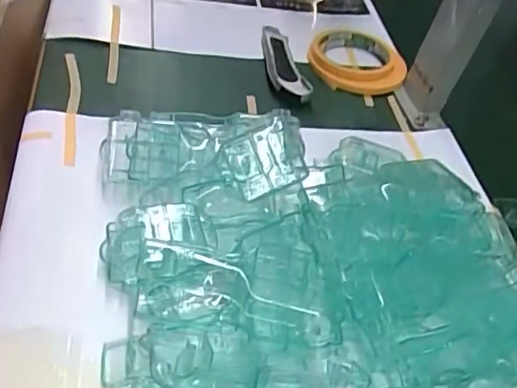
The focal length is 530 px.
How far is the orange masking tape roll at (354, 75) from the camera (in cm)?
60.1
